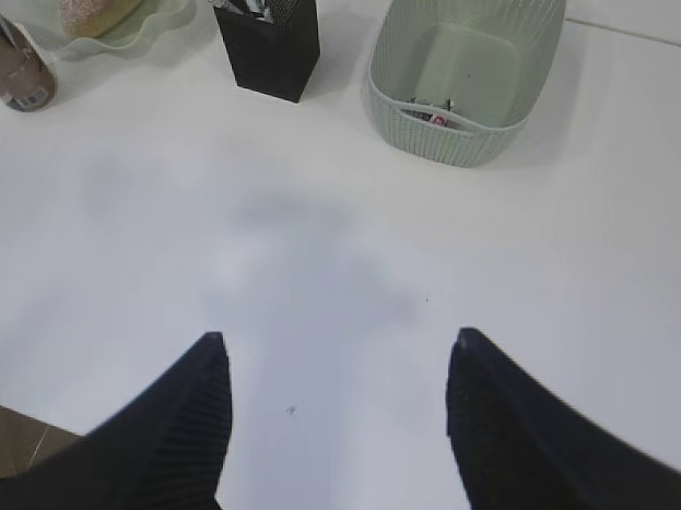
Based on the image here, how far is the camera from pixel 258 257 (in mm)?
503

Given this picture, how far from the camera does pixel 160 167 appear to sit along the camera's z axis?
0.541 meters

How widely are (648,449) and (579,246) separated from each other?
17.6 cm

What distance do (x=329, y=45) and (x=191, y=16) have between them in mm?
163

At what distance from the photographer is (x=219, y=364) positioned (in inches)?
4.22

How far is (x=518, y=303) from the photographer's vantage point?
48.1cm

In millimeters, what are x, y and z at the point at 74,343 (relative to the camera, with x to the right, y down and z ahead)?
(-233, 77, 478)

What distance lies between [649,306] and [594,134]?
0.180 m

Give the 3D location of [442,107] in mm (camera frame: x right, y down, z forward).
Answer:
(106, -155, 557)

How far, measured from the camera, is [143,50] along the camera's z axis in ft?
1.951

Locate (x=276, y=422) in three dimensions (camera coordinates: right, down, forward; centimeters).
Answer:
(-5.3, 13.7, 45.0)

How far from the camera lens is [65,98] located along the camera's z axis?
574mm

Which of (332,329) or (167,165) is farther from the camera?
(167,165)

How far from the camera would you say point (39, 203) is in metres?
0.529

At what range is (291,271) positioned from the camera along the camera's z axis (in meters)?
0.497

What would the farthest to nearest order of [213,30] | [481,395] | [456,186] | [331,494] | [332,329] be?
1. [213,30]
2. [456,186]
3. [332,329]
4. [331,494]
5. [481,395]

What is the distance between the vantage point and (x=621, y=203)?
1.689 ft

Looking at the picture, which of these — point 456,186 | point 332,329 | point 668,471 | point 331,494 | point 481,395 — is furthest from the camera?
point 456,186

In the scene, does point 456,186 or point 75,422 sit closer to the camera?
point 75,422

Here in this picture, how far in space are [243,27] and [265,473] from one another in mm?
386

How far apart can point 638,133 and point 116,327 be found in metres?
0.538

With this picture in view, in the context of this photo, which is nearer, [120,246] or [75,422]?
[75,422]
